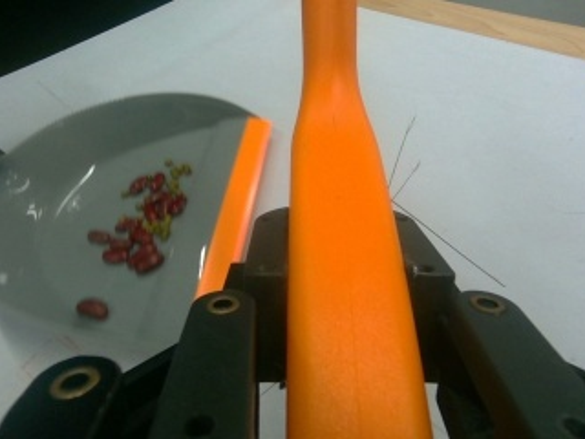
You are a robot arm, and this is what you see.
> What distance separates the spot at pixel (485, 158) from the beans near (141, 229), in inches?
My estimate is 8.7 inches.
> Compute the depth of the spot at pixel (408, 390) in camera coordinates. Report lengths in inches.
It's about 2.5 inches away.
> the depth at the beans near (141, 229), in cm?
24.7 centimetres or so.
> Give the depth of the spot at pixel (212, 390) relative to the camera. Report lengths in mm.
52 millimetres or so.
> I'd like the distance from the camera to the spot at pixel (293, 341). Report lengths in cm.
Approximately 7.2 centimetres.
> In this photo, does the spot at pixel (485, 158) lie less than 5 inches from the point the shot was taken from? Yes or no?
No
